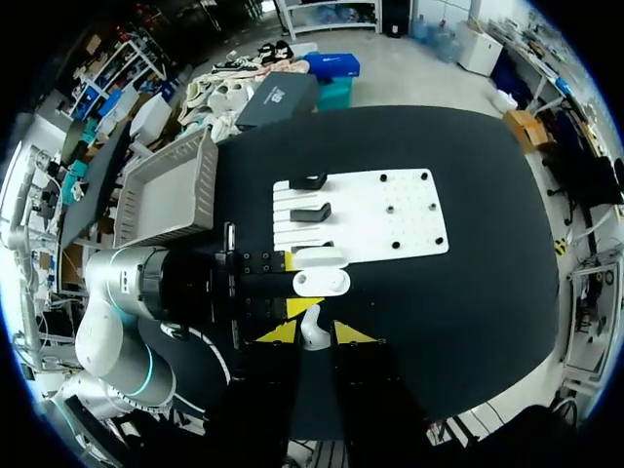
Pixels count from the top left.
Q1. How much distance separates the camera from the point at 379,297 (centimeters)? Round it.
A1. 32 cm

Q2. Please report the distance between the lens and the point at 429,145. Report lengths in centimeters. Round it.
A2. 35 cm

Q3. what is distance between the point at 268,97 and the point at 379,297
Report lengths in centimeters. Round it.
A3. 74 cm

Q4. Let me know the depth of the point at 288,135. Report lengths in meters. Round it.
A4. 0.40 m

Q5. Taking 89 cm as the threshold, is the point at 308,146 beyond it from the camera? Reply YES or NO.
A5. NO

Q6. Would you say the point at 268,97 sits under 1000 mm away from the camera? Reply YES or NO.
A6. YES

